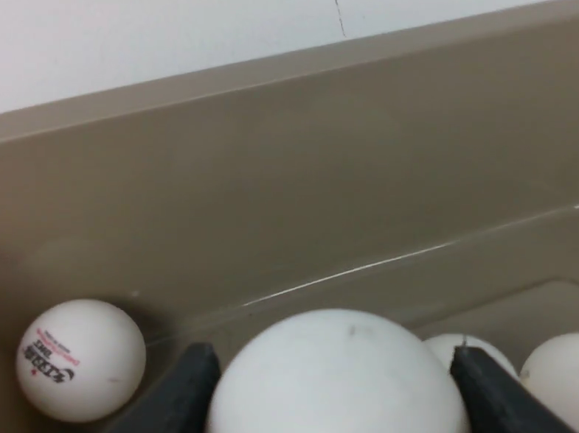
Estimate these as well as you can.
1. Ignore everything else; how wide is the ball at (x=80, y=353) (centimetres)? Tell me briefly.
Just about 3.9 cm.
2. What distance is the ball at (x=80, y=353) from the camera at (centimetres)? Tell me briefly.
Depth: 20.2 cm.
